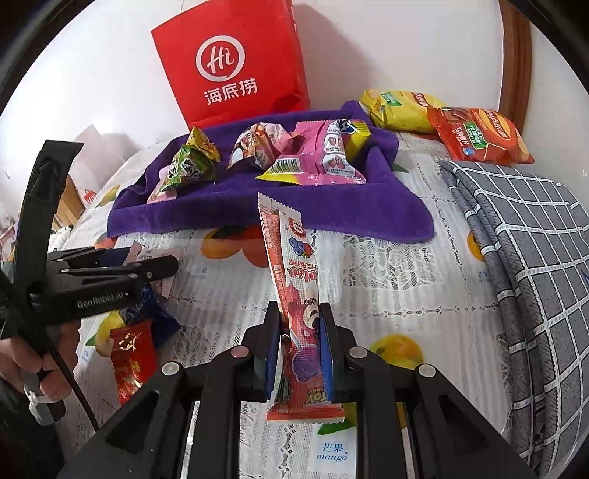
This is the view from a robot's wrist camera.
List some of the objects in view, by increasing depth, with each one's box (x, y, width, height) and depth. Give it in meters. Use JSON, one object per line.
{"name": "red snack packet", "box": [258, 193, 86, 230], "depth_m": 0.087}
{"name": "red snack packet", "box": [110, 319, 47, 87], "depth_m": 0.105}
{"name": "purple towel", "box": [107, 101, 327, 141], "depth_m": 0.166}
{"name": "yellow snack bag", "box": [338, 120, 33, 42], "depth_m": 0.197}
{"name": "green snack packet", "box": [159, 145, 57, 47], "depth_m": 0.230}
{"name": "yellow snack bag", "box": [186, 126, 35, 37], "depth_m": 0.270}
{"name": "yellow snack bag", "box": [360, 90, 86, 43], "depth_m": 0.272}

